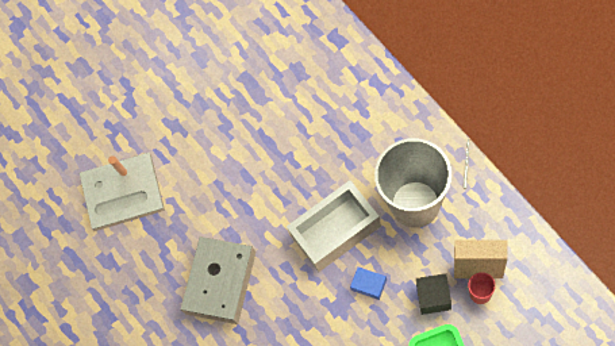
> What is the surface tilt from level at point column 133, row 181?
About 1°
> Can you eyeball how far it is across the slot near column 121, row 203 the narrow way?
About 0.6 inches
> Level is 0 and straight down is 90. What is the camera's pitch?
About 69°
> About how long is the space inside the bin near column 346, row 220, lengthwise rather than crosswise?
About 3.0 inches
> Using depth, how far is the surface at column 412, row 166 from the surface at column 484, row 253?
About 5.8 inches
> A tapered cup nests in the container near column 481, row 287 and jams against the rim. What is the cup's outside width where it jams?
About 1.1 inches
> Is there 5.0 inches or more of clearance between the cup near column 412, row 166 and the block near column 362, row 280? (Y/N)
N
